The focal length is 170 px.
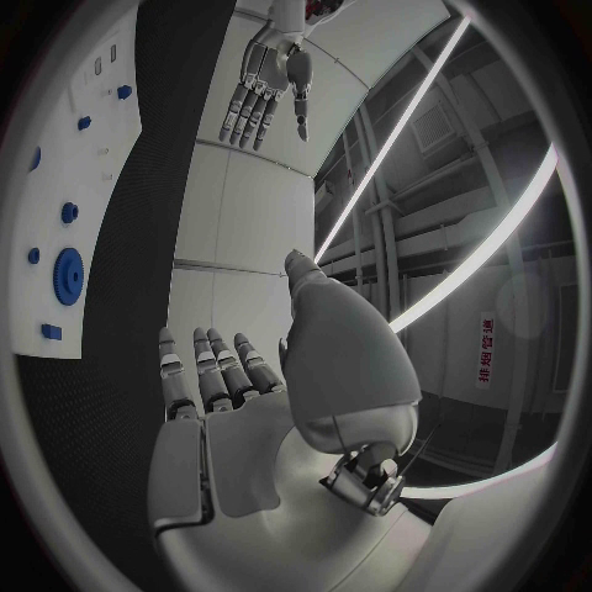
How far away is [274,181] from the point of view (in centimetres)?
99.4

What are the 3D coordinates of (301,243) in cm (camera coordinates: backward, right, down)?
(-101.1, 6.4, -25.8)

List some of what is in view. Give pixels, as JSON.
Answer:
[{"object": "gear", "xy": [69, 275]}]

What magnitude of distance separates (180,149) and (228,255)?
1.616ft

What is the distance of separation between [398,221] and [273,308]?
2279mm

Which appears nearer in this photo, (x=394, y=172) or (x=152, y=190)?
(x=152, y=190)

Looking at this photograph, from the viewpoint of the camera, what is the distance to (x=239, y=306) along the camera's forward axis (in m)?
0.850

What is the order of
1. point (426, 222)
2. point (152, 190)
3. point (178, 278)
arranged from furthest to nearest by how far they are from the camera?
1. point (426, 222)
2. point (178, 278)
3. point (152, 190)

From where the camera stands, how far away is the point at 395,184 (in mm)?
2389

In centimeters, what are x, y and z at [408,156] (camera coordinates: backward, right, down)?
(-209.1, 205.7, -196.0)

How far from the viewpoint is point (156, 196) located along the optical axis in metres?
0.398

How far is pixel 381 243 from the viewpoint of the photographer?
2.177m

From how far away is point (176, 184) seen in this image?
58.8cm

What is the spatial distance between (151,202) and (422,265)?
2.883m

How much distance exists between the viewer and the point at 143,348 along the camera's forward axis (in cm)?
40.2

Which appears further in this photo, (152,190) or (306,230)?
(306,230)

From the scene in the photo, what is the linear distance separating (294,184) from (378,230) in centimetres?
171.2

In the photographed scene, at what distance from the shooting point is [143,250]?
1.219ft
